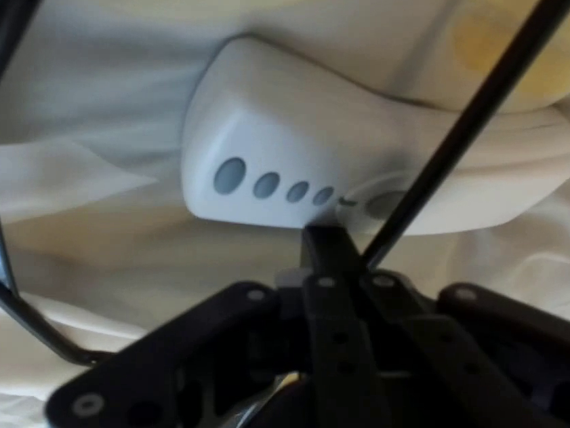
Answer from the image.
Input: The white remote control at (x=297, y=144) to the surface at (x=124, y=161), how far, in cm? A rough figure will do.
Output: 6 cm
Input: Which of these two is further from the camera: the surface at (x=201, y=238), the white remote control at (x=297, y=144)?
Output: The surface at (x=201, y=238)
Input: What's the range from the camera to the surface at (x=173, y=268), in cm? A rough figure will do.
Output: 19 cm
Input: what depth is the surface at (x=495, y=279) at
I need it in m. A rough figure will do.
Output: 0.22 m
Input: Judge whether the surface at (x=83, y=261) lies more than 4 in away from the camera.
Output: Yes
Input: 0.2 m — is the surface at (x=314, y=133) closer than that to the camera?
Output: Yes
